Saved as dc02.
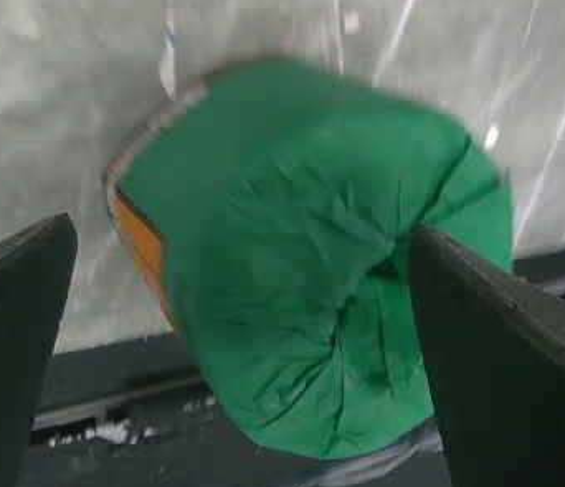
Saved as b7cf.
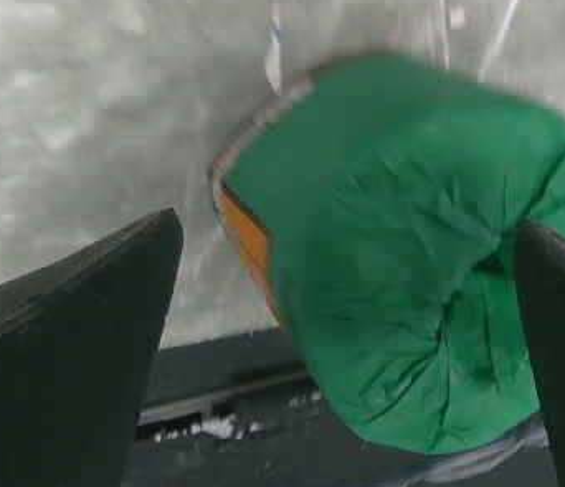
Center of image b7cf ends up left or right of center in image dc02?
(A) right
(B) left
(B)
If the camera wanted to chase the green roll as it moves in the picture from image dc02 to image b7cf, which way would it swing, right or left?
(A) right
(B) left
(A)
